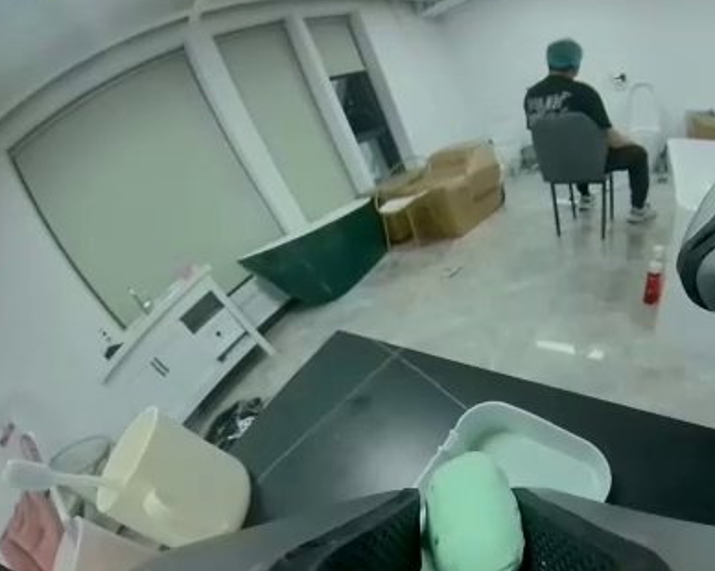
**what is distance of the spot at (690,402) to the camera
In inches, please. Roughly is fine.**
About 17 in from the camera.

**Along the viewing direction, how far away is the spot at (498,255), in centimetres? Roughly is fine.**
About 183 cm.

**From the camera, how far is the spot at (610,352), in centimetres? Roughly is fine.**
Somewhere near 77 cm.

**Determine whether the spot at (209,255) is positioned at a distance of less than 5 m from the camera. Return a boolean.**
true

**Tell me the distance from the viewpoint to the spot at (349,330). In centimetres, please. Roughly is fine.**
193 cm or so.

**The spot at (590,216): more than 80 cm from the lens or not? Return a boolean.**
true

